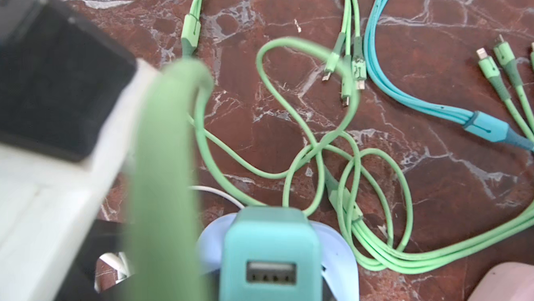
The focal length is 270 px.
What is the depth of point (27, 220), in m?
0.06
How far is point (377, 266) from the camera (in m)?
0.18
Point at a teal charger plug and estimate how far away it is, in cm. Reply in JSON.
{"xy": [270, 278], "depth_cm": 6.7}
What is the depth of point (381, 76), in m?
0.20
